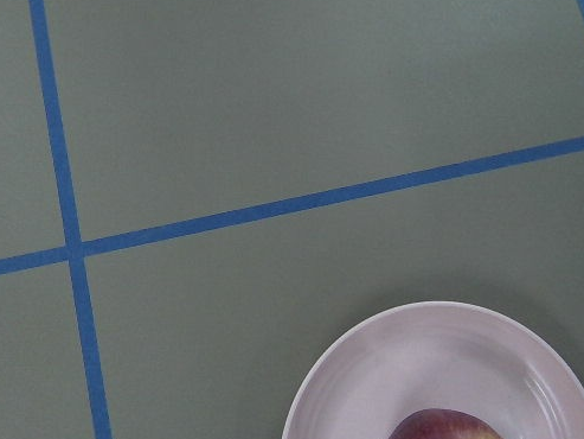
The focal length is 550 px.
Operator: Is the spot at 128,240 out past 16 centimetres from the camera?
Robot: yep
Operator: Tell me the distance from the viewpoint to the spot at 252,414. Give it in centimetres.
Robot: The camera is 35.3 centimetres from the spot at 252,414.
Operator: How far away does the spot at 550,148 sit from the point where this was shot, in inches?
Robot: Approximately 15.6 inches.
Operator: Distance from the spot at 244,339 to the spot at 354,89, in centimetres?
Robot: Best guess: 19.5 centimetres.
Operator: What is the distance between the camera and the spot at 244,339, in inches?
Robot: 14.3 inches or so.
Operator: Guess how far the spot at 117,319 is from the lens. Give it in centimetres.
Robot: Looks like 36.4 centimetres.
